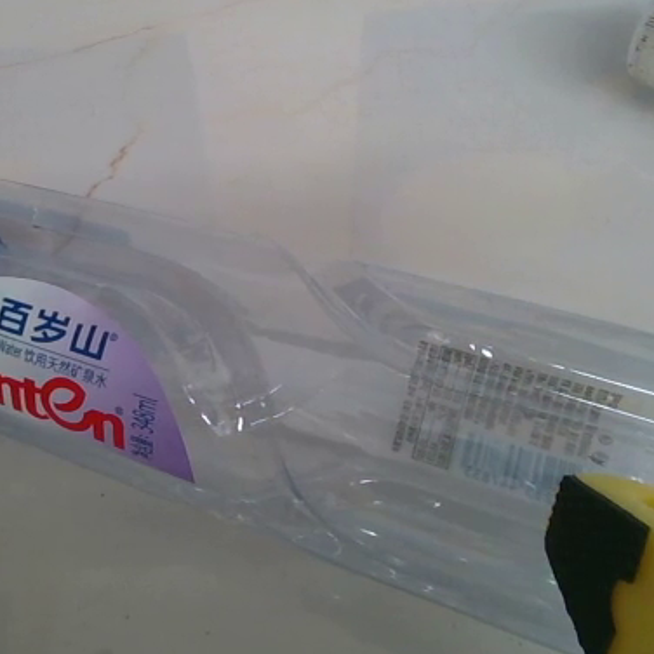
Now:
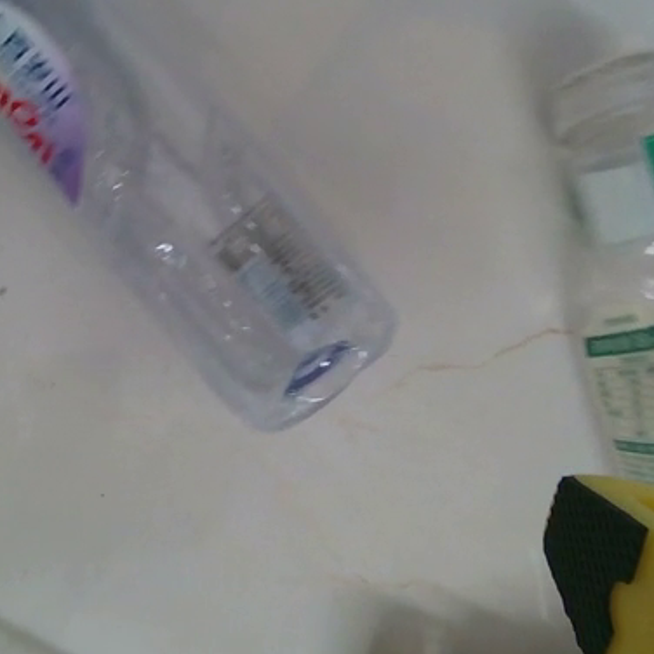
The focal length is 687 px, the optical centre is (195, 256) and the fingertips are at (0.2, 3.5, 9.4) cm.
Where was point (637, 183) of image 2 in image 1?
out of view
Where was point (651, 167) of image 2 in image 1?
out of view
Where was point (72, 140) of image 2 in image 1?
[142, 386]
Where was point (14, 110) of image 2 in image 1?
[47, 399]
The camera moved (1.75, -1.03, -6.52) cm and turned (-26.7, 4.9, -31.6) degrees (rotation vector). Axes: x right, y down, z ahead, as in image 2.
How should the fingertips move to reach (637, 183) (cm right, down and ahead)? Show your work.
In image 1: out of view, so can't triangulate
Depth by eye ≈ 21.5 cm
Right of the camera ≈ 14.0 cm
Down from the camera ≈ -2.3 cm
From the fingertips = (right, down, depth) − fingertips = (14.0, -2.3, 21.5) − (0.2, 3.5, 9.4) = (13.8, -5.8, 12.1) cm
If I closed now, would that point be between the fingertips? no
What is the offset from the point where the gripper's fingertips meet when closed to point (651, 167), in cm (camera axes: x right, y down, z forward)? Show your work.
In image 1: out of view, so can't triangulate
Depth by eye ≈ 21.3 cm
Right of the camera ≈ 14.3 cm
Down from the camera ≈ -2.8 cm
From the fingertips = (right, down, depth) − fingertips = (14.3, -2.8, 21.3) − (0.2, 3.5, 9.4) = (14.1, -6.3, 11.9) cm
If I closed now, would that point be between the fingertips? no
